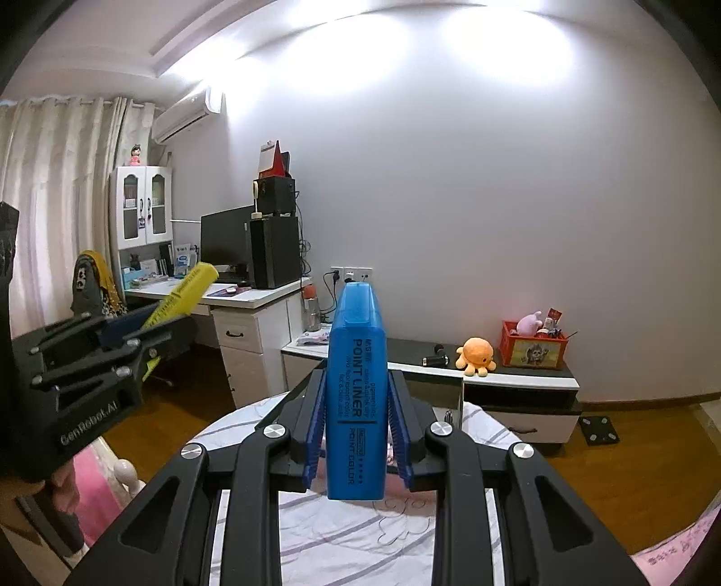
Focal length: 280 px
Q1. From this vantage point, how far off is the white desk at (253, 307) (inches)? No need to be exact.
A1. 46 inches

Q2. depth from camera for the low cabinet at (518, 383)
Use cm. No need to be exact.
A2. 100 centimeters

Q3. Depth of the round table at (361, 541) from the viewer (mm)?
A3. 230 millimeters

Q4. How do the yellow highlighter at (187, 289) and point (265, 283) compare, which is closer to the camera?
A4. the yellow highlighter at (187, 289)

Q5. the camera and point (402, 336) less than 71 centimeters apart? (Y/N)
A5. N

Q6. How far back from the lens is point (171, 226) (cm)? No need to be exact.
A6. 202 centimeters

